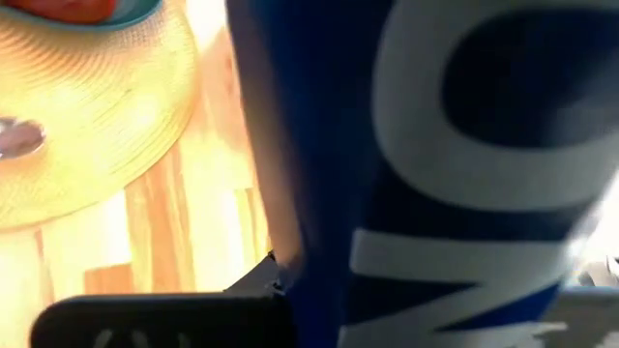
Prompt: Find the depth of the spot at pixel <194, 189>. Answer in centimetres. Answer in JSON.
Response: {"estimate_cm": 31.7}

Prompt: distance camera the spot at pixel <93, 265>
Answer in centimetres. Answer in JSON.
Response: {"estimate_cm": 24.7}

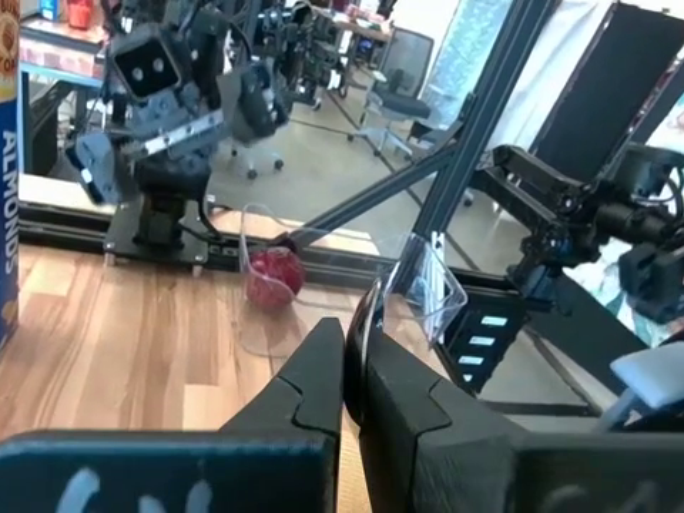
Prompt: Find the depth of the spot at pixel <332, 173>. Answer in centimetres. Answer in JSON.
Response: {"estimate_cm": 367.3}

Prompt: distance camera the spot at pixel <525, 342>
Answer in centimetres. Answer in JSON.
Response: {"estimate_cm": 247.4}

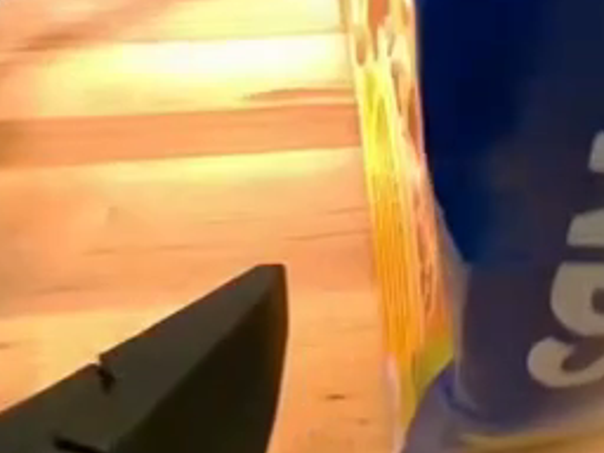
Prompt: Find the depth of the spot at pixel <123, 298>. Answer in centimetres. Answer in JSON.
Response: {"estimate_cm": 19.9}

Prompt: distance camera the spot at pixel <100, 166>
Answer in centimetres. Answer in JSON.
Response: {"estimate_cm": 22.1}

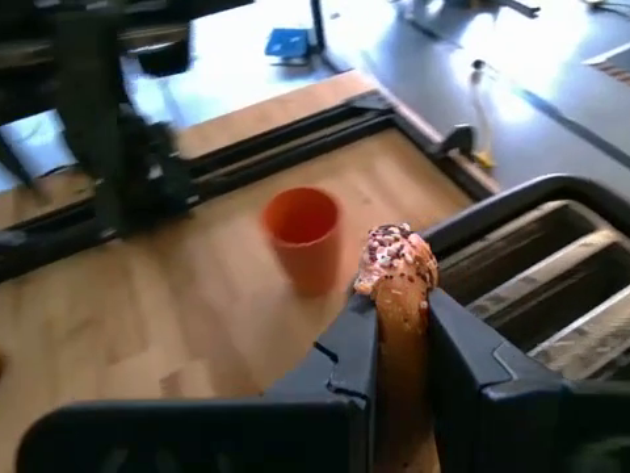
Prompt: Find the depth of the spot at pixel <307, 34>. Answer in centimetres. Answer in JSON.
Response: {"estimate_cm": 278.0}

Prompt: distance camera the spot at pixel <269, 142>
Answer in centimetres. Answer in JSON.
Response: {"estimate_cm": 65.0}

